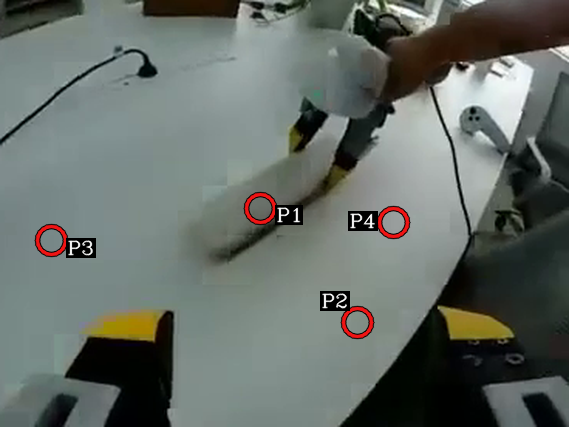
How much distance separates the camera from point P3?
29.4 centimetres
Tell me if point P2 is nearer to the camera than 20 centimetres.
no
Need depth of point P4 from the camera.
38.7 centimetres
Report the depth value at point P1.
37.4 centimetres
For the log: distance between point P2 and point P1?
16.6 centimetres
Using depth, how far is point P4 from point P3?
40.1 centimetres
